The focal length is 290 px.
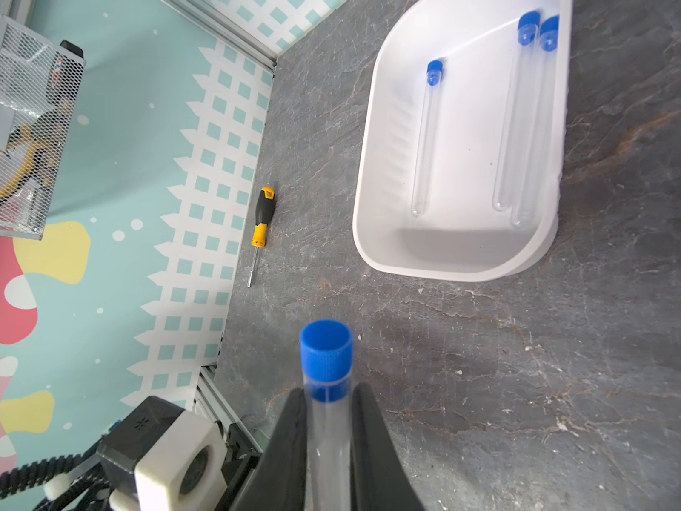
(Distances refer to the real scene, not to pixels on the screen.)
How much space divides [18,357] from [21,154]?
1.096ft

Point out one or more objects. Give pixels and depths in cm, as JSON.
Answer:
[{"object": "blue cap", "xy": [326, 350], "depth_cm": 8.6}]

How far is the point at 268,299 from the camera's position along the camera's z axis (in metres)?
0.51

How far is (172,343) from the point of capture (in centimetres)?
62.7

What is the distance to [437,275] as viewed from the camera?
0.715 ft

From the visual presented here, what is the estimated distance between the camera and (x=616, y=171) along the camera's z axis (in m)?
0.21

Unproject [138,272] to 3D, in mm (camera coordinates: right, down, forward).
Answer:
(-420, 32, 569)

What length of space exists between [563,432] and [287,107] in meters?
0.60

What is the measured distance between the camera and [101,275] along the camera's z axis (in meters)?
0.53

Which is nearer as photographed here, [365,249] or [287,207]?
[365,249]

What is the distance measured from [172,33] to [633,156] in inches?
30.17

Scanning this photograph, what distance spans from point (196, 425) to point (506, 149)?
29.8cm

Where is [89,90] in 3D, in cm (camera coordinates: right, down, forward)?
(-46.2, -28.2, 49.0)

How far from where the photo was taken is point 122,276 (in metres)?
0.55

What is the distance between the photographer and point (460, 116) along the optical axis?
0.29 meters

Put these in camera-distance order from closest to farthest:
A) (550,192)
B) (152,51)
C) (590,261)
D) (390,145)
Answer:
(550,192), (590,261), (390,145), (152,51)

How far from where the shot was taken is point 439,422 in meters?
0.27

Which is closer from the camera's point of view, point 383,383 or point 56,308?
point 383,383
